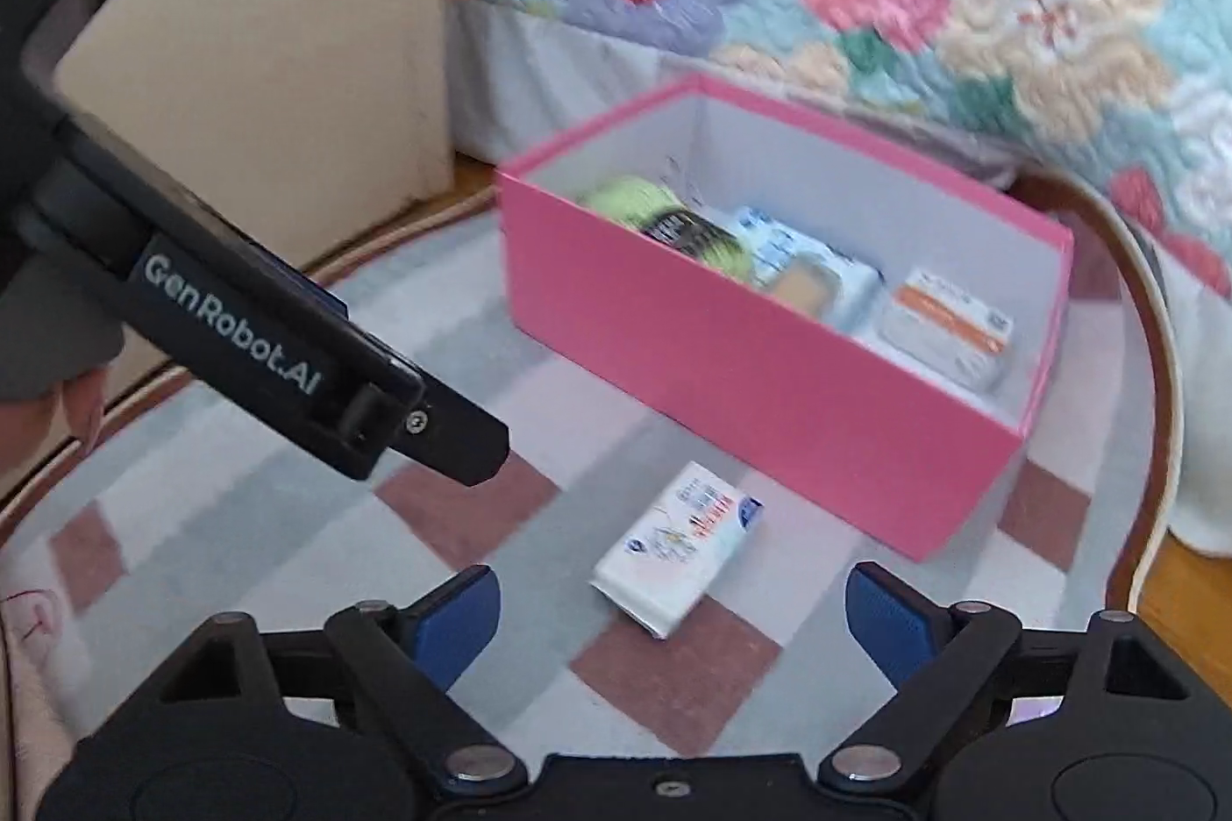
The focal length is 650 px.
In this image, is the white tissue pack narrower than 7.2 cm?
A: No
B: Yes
B: Yes

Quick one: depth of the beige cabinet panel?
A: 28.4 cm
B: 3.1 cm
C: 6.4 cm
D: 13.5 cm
A: 28.4 cm

